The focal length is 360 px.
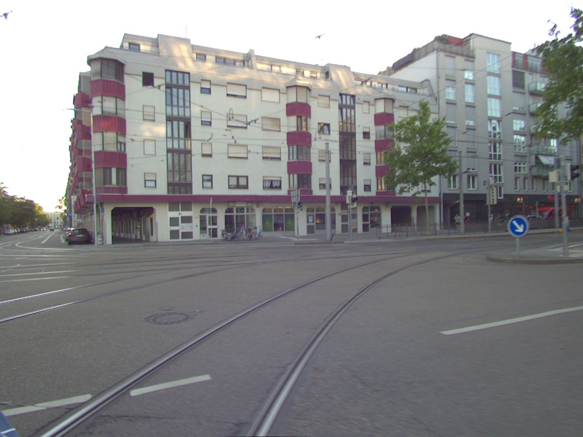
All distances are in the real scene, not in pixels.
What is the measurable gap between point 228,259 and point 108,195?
1802 centimetres

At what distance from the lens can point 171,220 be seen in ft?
100

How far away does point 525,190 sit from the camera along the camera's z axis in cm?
5139

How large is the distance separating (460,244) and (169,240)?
21598 mm

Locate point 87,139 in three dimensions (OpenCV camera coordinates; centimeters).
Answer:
(-1797, -675, 3091)

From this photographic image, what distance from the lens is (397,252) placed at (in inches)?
597

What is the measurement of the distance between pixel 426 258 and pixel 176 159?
25.6 metres

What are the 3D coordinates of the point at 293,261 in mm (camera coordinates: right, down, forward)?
(66, 1484, 13043)

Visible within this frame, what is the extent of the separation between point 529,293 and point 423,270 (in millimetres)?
3196

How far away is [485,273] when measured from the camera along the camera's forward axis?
30.2 feet

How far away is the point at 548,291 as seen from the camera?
7003 millimetres

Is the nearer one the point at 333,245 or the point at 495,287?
the point at 495,287

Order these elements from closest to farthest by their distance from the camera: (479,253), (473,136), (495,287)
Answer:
(495,287)
(479,253)
(473,136)

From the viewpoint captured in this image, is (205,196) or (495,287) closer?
(495,287)

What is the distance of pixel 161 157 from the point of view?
30182 millimetres

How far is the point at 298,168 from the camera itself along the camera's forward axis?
35.1 m

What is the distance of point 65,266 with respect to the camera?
13.2 meters

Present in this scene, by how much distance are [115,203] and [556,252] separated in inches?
1106

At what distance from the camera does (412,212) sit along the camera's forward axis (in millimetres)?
47823

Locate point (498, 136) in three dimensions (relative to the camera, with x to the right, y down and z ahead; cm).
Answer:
(2678, -1043, 4922)

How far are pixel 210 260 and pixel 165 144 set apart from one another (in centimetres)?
1989

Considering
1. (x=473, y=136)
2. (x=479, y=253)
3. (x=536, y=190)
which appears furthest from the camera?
(x=536, y=190)

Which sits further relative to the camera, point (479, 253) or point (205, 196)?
point (205, 196)
